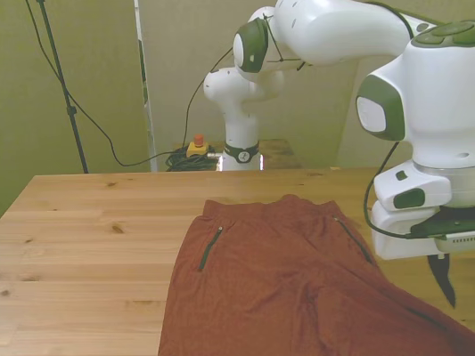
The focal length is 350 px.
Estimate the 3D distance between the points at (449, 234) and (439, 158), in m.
0.106
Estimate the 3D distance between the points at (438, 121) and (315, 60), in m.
0.300
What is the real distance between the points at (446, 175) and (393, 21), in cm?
28.4
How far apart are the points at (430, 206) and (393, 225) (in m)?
0.046
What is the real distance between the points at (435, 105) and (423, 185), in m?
0.087
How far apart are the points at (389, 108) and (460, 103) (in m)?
0.076
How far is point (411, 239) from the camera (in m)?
0.431
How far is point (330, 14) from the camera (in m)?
0.551
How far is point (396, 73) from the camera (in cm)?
39.7
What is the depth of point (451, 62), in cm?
32.6
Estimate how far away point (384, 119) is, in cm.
41.4
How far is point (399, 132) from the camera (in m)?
0.407
